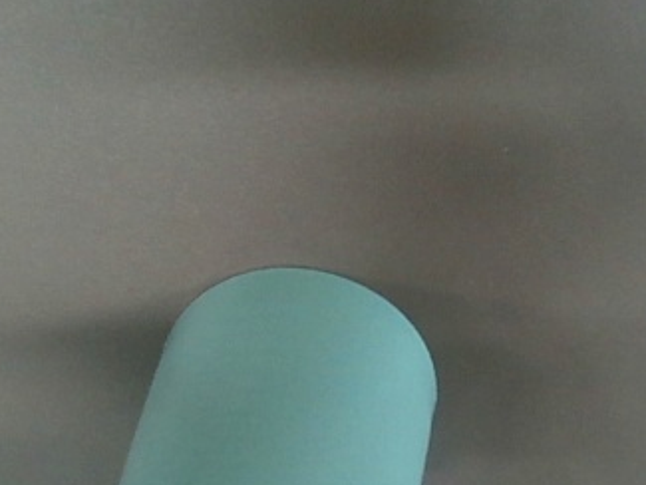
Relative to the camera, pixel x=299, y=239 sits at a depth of 19.4 cm.
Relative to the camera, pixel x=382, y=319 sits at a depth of 19.2 cm.
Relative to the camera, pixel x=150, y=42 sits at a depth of 17.8 cm.
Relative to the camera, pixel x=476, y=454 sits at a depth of 21.4 cm.
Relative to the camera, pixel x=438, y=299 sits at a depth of 19.7 cm.
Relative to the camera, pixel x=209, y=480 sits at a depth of 13.6 cm.
